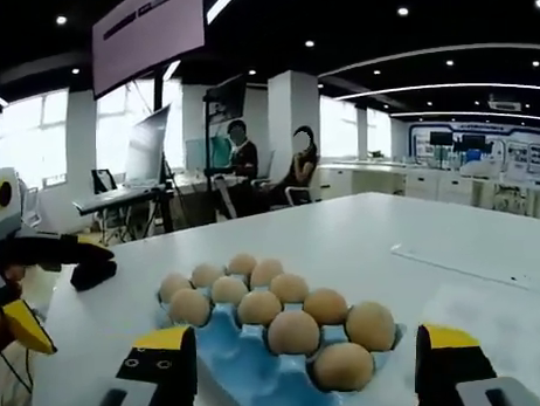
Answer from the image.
[request] Based on this photo, what's the distance between the spot at pixel 133,219 and the spot at pixel 173,73? I need it in feet.
[reply] 10.8
[request] Give me the depth of the spot at pixel 240,235. I need it in feet.
[reply] 1.9
[request] In this photo, does the spot at pixel 262,130 lie less than 10 ft from the point the shot was taken from? Yes or no?
[reply] No
[request] What's the distance to the spot at pixel 133,219 from the camera position? I need it in feet.
[reply] 7.0
[request] How far do you reckon the spot at pixel 262,130 is from the spot at pixel 230,384? I need it in feet.
[reply] 18.4
[request] Depth of the spot at pixel 230,384 from the viewer? I need it in feet.
[reply] 0.4
